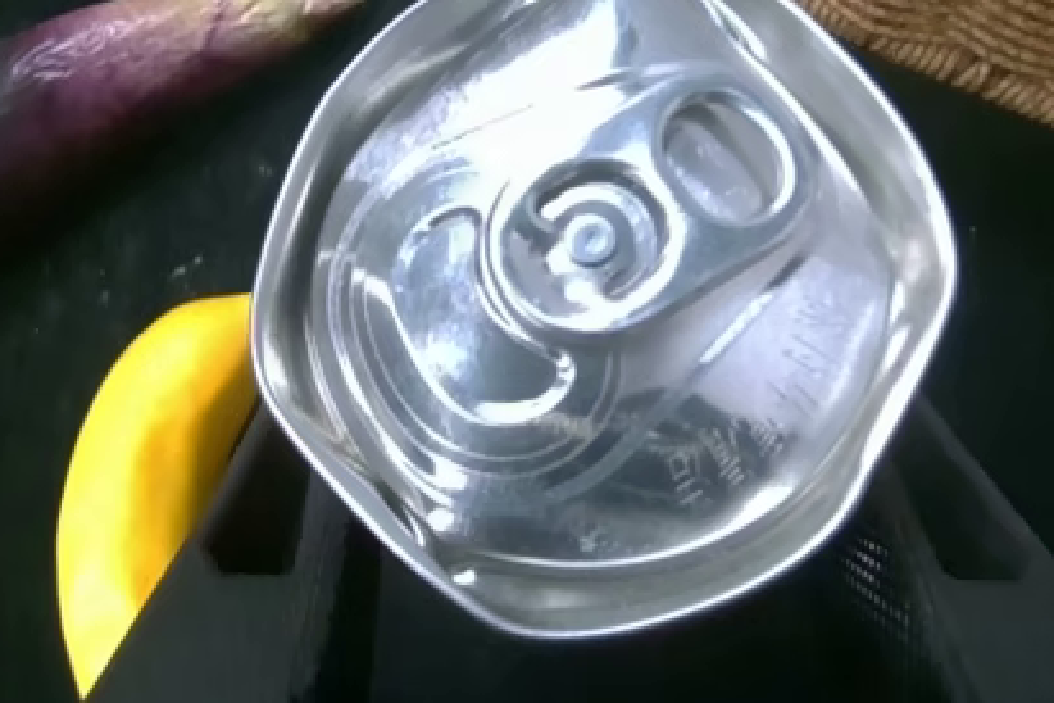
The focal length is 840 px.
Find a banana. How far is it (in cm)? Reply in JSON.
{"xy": [170, 411], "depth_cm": 19.9}
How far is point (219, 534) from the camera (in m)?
0.095
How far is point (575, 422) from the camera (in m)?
0.088
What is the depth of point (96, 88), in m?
0.221
